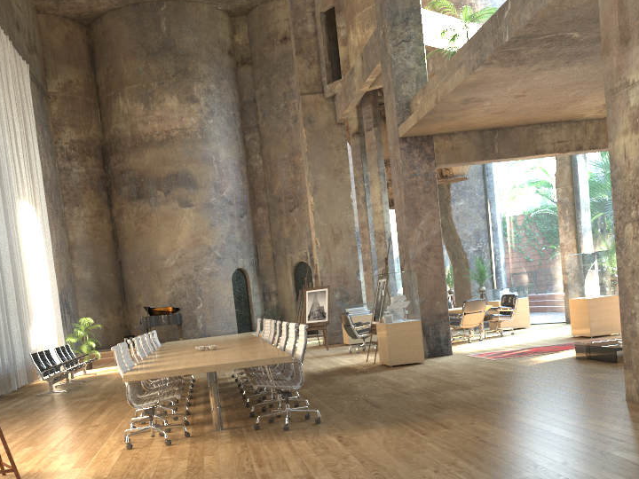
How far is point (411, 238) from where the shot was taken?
45.8 ft

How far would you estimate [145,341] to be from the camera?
11353 millimetres

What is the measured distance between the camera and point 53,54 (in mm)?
27017

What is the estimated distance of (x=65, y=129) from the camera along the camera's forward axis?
88.2 ft

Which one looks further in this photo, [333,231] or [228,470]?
[333,231]

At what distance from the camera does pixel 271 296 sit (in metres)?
28.9

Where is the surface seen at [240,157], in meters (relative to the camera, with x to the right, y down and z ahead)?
(-2.83, -2.85, 28.45)

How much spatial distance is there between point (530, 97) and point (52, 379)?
31.9ft

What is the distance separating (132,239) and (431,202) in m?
15.6

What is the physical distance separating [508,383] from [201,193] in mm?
19018

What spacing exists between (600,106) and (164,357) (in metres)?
8.47

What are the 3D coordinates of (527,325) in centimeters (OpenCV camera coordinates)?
(495, 206, 1877)

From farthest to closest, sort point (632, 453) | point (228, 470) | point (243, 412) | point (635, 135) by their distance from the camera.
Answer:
point (243, 412), point (635, 135), point (228, 470), point (632, 453)

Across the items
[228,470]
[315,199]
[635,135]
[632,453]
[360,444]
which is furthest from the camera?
[315,199]

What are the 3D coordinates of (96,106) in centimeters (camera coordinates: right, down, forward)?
(-787, -461, 2832)

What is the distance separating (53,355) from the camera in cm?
2029

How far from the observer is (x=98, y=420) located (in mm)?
9821

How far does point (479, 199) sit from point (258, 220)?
10.3m

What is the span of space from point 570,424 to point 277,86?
915 inches

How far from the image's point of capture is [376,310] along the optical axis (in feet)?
136

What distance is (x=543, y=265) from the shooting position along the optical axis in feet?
122

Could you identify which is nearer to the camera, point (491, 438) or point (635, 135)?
point (491, 438)
